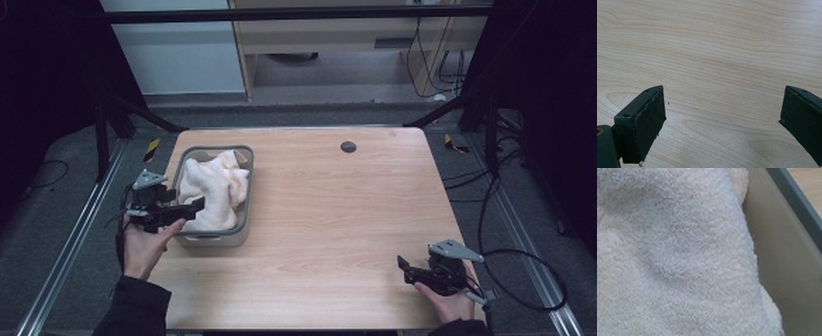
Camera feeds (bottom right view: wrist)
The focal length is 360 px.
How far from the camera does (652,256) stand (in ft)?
0.599

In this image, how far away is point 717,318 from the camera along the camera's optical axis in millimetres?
170

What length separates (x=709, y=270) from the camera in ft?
0.573

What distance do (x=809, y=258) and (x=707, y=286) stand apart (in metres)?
0.079

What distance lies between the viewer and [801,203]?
0.222 metres

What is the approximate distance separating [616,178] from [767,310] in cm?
10.8

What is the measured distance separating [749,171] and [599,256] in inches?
4.86

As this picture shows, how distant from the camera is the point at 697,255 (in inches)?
7.00

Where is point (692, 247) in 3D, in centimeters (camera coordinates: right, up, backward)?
(-0.9, 0.3, -17.9)

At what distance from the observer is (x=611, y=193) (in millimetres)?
182

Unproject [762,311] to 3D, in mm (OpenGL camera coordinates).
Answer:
(25, -29, -187)

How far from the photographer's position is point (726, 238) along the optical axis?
0.589 ft

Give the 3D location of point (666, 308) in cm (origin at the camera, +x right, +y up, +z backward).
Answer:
(-2.1, -2.6, -17.2)

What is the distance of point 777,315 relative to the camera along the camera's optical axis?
21.3 cm

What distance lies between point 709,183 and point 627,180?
0.134 feet

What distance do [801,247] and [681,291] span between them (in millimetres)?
90

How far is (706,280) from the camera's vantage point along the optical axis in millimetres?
173
